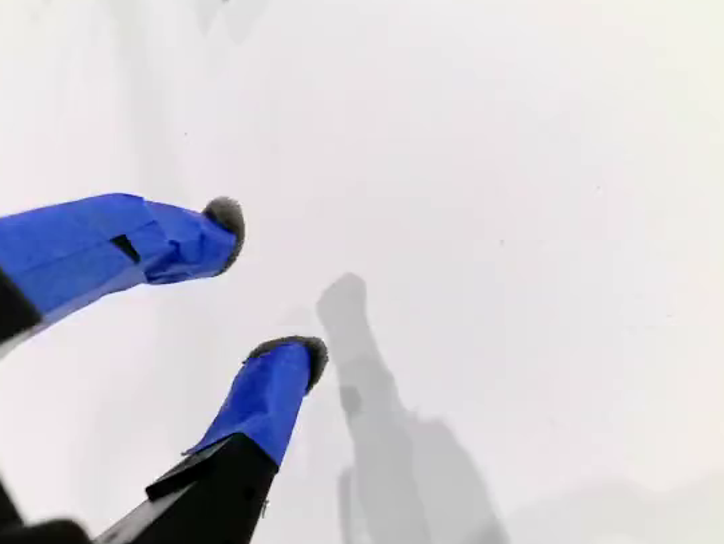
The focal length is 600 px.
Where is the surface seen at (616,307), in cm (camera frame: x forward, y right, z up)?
(11.7, 4.9, -0.7)

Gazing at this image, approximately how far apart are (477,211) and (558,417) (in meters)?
0.048

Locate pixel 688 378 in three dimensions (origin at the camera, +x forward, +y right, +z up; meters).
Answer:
(0.107, 0.057, -0.019)

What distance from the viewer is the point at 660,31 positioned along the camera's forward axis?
11.6 centimetres

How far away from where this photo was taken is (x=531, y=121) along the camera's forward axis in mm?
133

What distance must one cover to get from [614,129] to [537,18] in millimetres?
33

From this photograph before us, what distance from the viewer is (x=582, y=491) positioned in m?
0.117

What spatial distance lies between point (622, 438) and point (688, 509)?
0.015 meters

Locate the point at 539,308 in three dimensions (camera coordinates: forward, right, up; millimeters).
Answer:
(128, 37, -8)

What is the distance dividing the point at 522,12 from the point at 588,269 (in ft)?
0.197

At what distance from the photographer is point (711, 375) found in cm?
10.4

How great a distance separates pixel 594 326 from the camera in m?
0.120

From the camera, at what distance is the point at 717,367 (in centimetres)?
10.3

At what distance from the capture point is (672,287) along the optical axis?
0.360ft

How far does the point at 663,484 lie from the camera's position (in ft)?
0.356

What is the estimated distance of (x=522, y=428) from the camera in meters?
0.126

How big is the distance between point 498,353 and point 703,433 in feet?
0.133
